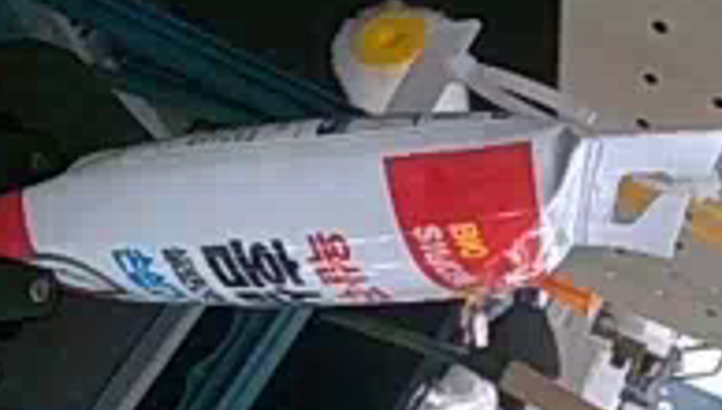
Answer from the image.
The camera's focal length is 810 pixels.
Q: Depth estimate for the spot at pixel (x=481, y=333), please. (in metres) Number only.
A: 1.488
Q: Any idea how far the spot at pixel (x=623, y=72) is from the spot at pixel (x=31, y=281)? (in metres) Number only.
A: 0.251
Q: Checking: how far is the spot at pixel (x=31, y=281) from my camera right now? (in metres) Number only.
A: 0.124
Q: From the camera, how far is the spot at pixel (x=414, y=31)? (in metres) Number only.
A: 0.278
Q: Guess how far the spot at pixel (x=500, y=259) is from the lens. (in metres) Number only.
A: 0.101
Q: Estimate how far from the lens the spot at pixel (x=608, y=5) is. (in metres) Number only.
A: 0.290
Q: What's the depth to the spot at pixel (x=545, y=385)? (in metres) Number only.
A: 0.434
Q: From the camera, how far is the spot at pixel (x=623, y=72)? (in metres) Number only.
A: 0.314
